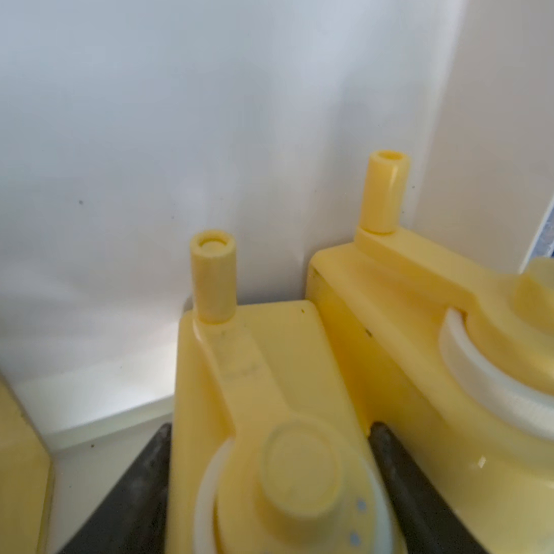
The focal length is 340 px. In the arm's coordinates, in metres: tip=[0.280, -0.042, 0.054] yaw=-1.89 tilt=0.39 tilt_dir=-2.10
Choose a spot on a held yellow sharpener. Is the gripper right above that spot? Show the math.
Held yellow sharpener: pixel (260, 387)
Going straight down, the gripper lands at: (235, 333)
Error right in the image: about -0.005 m (as if seen from straight overhead; perspective puts the point's pixel right of the landing spot)
Error up in the image: about 0.028 m (as if seen from straight overhead; perspective puts the point's pixel below the landing spot)
Image right, in the arm's axes = (cos(yaw), sin(yaw)) = (cos(-1.89), sin(-1.89)) = (-0.314, -0.949)
Image up, in the arm's axes = (-sin(yaw), cos(yaw)) = (0.949, -0.314)
Move = error right * image right + error up * image up = -0.005 * (-0.314, -0.949) + 0.028 * (0.949, -0.314) = (0.028, -0.004) m
New position = tip + move = (0.280, -0.042) + (0.028, -0.004) = (0.308, -0.046) m
Length of the move = sqrt(0.028^2 + (-0.004)^2) = 0.028 m
Lined up (within 0.02 m)? 0.028 >= 0.02, so no
